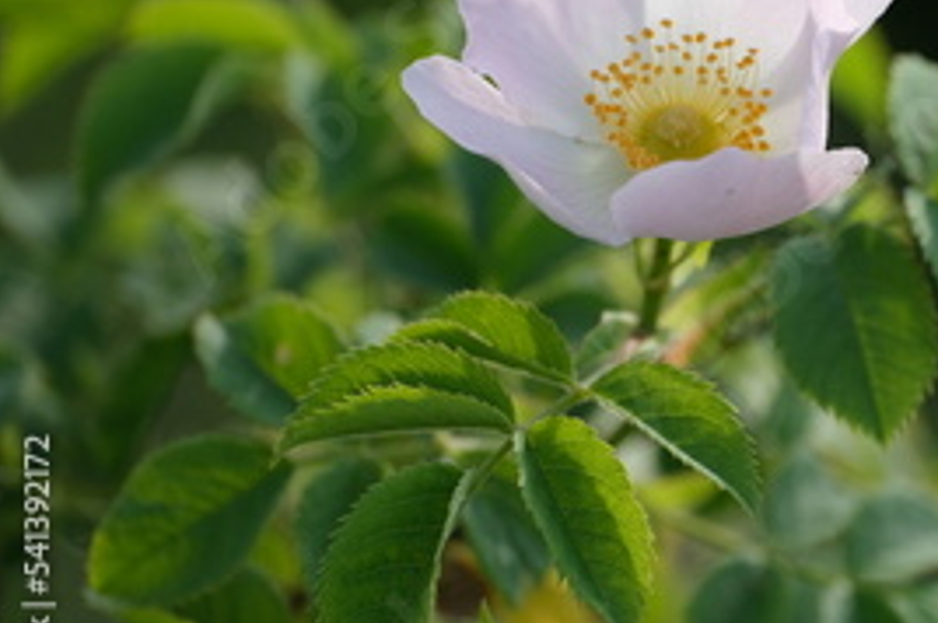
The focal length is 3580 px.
<question>How broad is the flower center at (680, 96)? Answer in meters.</question>
<answer>0.017 m.</answer>
<question>Quick check: how far is the flower center at (680, 96) from the dog rose flower at (663, 47)? Answer in meters.</question>
<answer>0.007 m.</answer>
<question>the depth at the dog rose flower at (663, 47)? Answer in meters.</question>
<answer>0.333 m.</answer>
<question>Report the depth value at the flower center at (680, 96). Answer in meters.</question>
<answer>0.338 m.</answer>
